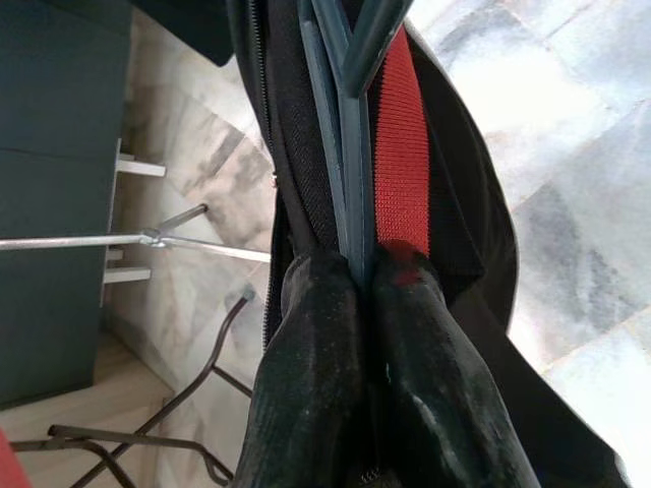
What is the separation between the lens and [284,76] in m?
0.12

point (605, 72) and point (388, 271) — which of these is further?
point (605, 72)

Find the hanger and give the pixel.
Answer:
[341, 132]

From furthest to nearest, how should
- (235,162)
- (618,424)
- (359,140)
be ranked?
(235,162), (618,424), (359,140)

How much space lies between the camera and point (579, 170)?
69.8 centimetres

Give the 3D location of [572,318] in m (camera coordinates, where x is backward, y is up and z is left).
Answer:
(-0.702, -0.131, -0.421)

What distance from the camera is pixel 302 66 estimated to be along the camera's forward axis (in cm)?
11.3

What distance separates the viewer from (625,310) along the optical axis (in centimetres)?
65.6

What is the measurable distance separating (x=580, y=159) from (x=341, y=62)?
75.1 cm

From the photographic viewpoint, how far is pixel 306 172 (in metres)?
0.11

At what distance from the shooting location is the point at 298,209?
0.11 metres

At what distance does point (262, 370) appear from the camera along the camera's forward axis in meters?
0.06

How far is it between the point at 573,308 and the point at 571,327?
34 mm

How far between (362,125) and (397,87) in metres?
0.02

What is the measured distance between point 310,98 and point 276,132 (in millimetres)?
15

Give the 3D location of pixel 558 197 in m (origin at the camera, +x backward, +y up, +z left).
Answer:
(-0.715, 0.079, -0.405)

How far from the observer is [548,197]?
725 millimetres

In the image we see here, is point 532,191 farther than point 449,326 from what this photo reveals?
Yes
